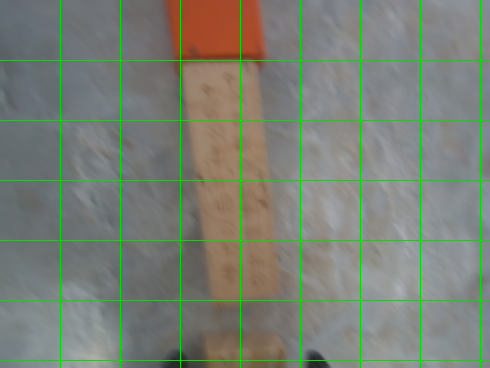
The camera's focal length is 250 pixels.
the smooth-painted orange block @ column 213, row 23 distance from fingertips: 0.109 m
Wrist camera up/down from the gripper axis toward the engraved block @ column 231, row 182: up
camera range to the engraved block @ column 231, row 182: 0.083 m
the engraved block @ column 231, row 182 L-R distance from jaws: left by 0.005 m
